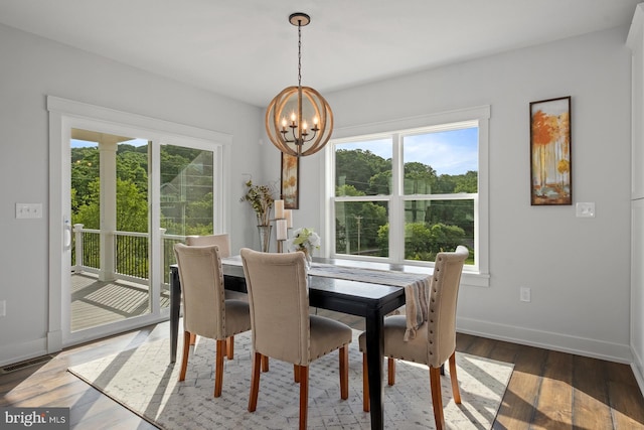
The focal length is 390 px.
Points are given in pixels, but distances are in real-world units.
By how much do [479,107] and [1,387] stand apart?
4.30 metres

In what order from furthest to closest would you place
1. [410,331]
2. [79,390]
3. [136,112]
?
[136,112], [79,390], [410,331]

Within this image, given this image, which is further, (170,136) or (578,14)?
(170,136)

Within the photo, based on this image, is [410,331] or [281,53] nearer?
[410,331]

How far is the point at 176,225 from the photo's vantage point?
430 centimetres

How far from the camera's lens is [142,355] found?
10.2ft

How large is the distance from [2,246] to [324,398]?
268 centimetres

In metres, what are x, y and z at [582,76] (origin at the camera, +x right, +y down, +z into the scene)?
(2.10, -1.12, 3.13)

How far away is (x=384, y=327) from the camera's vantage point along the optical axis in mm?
2266

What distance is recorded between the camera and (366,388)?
7.48ft

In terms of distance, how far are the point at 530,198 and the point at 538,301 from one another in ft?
2.91

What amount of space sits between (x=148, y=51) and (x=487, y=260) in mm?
3606

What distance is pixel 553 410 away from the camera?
7.45 ft

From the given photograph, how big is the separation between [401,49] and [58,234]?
335 cm

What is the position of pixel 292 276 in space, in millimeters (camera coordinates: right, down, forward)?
(-153, 317, 1998)

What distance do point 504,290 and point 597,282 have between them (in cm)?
70

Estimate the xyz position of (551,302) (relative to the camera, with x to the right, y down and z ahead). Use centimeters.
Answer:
(194, 74, 327)

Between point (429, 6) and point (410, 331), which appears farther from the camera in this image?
point (429, 6)

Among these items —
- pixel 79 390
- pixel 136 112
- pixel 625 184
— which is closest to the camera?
pixel 79 390

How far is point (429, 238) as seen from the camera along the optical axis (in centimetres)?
405

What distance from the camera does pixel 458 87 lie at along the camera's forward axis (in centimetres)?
373

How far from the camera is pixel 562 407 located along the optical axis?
2305 mm

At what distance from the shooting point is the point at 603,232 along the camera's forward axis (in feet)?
10.0
